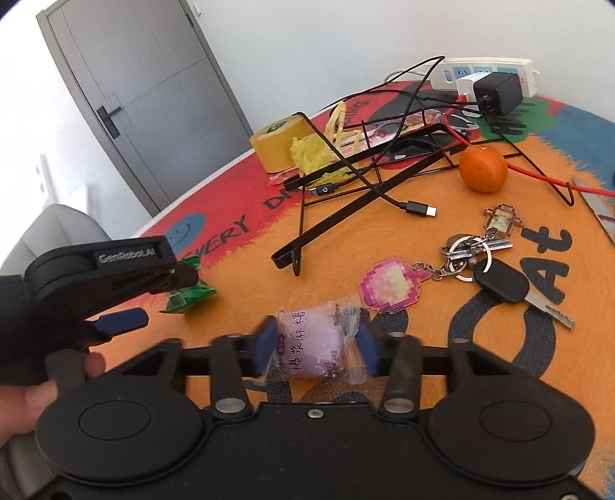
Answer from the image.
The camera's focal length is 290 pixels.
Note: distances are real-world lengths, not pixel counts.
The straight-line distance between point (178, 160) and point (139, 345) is 1727 millimetres.
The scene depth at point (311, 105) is 1002 millimetres.
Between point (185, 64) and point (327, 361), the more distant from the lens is point (185, 64).
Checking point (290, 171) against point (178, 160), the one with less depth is point (290, 171).
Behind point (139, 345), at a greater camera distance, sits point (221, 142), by 1509 millimetres.
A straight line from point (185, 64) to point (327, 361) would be 1920 millimetres long.
